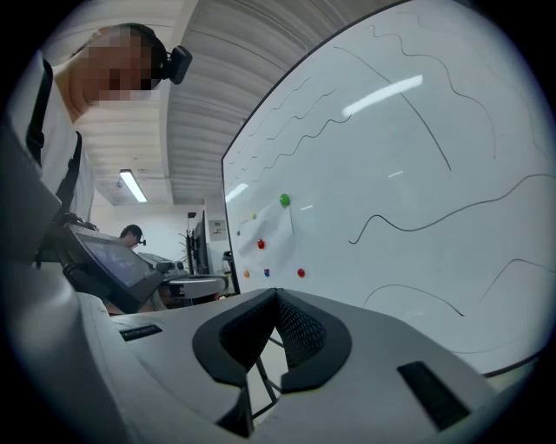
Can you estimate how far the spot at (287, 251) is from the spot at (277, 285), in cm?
12.3 cm
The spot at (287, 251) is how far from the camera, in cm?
Roughly 33.7 cm from the viewpoint.
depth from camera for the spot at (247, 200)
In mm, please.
Roughly 485 mm.
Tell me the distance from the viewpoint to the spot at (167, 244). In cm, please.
Approximately 270.2 cm.
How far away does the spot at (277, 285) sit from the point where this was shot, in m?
That's 0.369 m.
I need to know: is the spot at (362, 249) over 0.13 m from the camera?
yes
